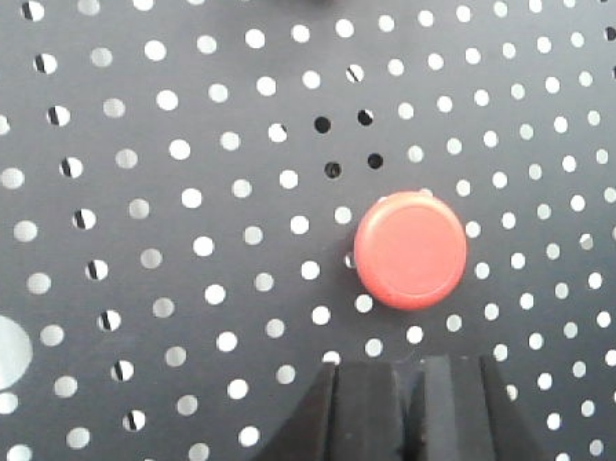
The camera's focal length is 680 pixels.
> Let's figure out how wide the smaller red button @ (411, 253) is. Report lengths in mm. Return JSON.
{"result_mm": 39}
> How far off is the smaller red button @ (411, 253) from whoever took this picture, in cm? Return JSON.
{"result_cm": 22.0}
